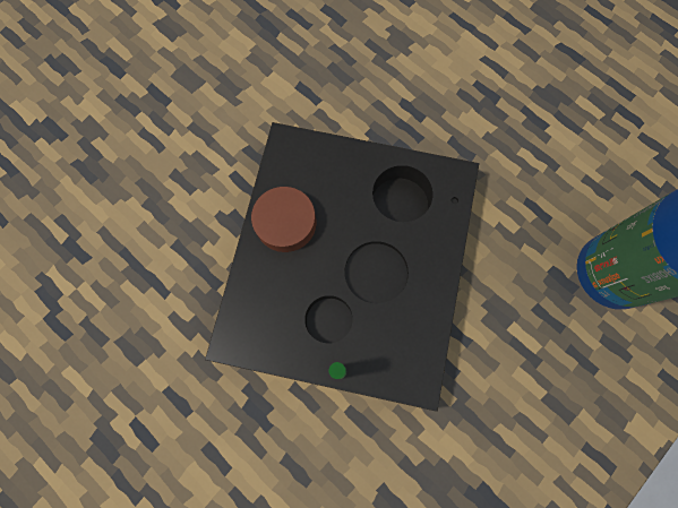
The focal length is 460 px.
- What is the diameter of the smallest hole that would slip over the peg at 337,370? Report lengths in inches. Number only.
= 0.4
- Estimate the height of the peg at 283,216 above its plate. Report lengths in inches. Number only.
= 0.6
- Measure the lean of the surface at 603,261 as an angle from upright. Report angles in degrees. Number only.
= 0
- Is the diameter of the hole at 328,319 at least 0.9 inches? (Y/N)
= Y
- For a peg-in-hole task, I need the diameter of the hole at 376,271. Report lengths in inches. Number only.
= 1.9
